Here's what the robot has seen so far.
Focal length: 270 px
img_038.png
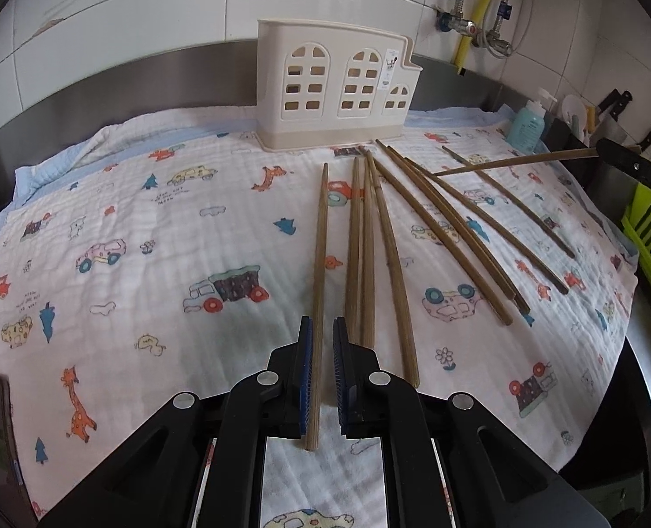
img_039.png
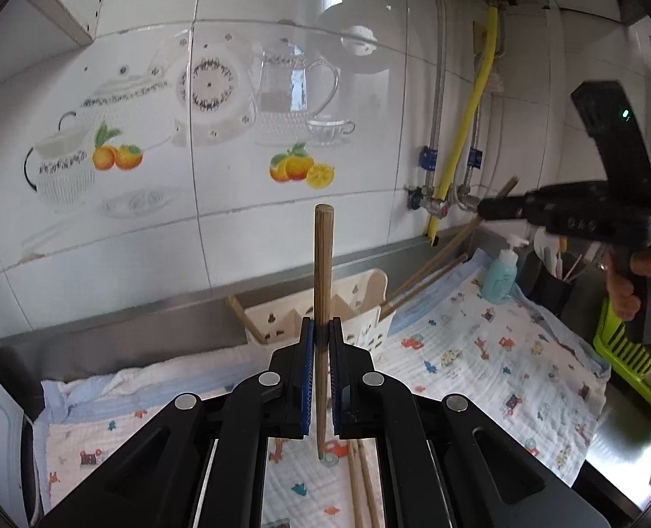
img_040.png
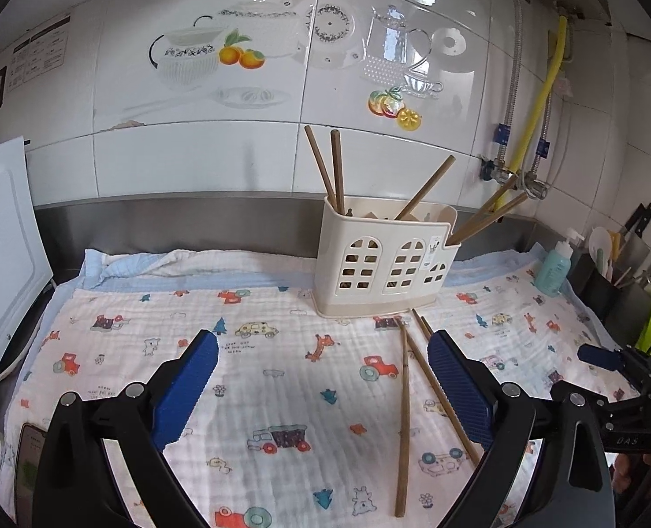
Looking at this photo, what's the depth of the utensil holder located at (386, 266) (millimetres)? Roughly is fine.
317 millimetres.
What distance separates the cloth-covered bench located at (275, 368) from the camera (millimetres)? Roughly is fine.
266 millimetres.
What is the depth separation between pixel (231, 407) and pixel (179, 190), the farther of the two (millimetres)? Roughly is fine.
139 millimetres.
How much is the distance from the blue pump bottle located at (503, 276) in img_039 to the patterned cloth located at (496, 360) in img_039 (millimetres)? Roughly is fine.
200 millimetres.
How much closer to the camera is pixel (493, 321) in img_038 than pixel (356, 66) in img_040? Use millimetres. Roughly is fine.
149 millimetres.
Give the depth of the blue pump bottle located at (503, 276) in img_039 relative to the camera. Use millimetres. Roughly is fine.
506 millimetres.
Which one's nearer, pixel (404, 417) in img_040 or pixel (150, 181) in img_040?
Pixel (404, 417) in img_040.
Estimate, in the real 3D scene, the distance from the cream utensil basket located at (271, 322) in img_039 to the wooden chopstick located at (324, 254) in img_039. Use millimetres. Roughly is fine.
226 millimetres.
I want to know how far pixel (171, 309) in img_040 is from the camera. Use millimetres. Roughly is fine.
306 millimetres.
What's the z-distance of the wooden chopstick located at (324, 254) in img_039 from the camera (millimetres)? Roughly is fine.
108 millimetres.
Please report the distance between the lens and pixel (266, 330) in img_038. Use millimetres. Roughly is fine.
149 millimetres.
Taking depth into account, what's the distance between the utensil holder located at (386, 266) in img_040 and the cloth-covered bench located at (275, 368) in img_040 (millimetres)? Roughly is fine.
170 millimetres.
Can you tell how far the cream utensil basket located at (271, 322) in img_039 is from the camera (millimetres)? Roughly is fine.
312 millimetres.
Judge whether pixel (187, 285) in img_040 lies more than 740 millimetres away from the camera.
No.
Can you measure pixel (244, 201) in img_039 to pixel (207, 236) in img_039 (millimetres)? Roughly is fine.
67 millimetres.
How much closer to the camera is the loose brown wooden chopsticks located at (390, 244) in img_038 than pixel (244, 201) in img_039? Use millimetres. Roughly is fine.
141 millimetres.
